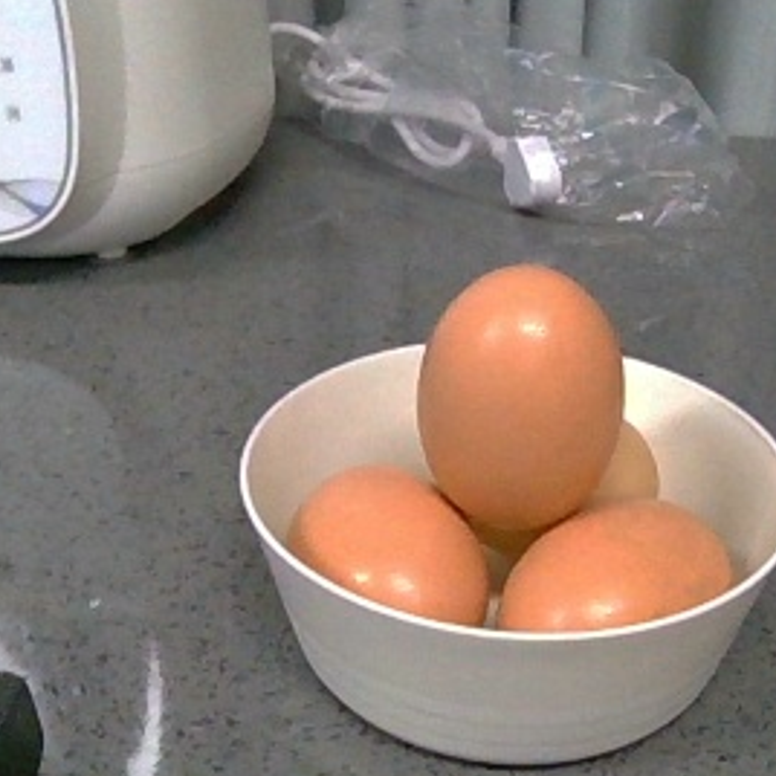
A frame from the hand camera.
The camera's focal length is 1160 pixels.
Q1. If I pad the canvas so the egg at column 522, row 395 ends up centred, which side needs the extra padding, left or right?
A1. Right.

Q2. Which side of the image, right or left, is nearer to the egg at column 522, row 395?
A2. Right.

